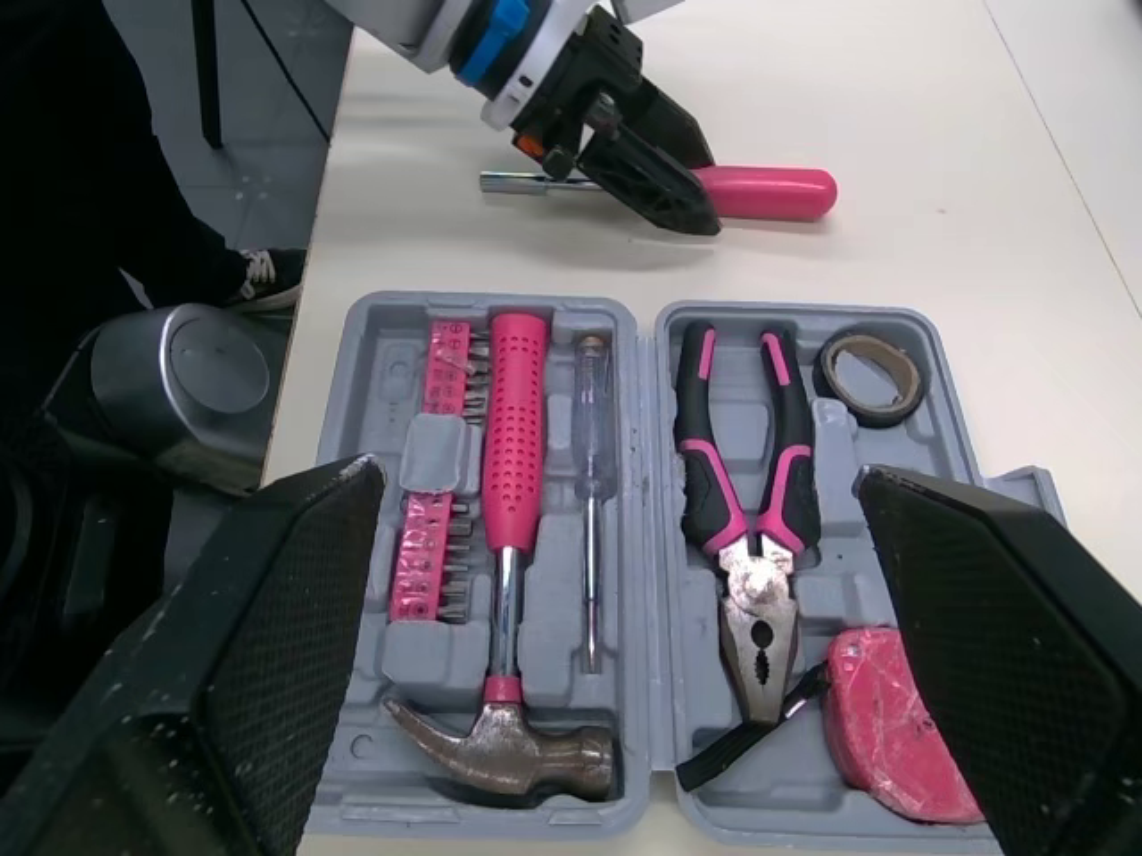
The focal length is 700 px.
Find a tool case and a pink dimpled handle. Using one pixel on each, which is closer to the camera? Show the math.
Tool case: pixel (664, 696), depth ≈ 21.7 cm
Pink dimpled handle: pixel (513, 444), depth ≈ 25.6 cm
Compare the depths: 21.7 < 25.6
Closer: tool case
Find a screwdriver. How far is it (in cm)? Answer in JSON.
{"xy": [593, 423], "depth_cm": 26.7}
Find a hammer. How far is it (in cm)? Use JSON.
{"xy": [509, 758], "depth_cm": 20.7}
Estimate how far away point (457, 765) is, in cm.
20.6
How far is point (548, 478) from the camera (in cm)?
26.2
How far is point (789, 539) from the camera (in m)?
0.24
